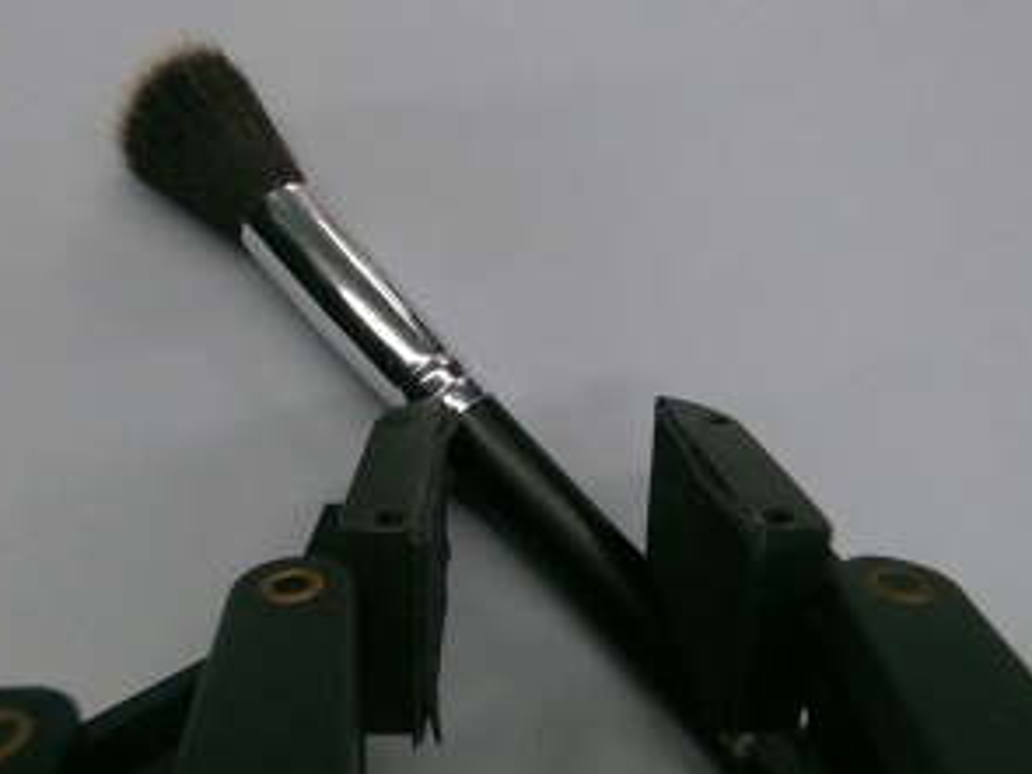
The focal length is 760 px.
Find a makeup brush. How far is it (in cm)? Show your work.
Pixel: (208, 152)
Edge pixels: (143, 76), (661, 598)
Apparent size = sqrt((661 - 143)^2 + (598 - 76)^2) = 735 px
Physical size: about 9.6 cm
Distance from the camera = focal length * physical size / apparent size = 760 * 9.6 / 735 = 9.9 cm
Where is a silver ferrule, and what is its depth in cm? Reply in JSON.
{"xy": [341, 288], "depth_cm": 10.4}
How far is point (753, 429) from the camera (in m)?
0.124
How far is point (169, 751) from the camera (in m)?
0.065
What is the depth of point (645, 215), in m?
0.140
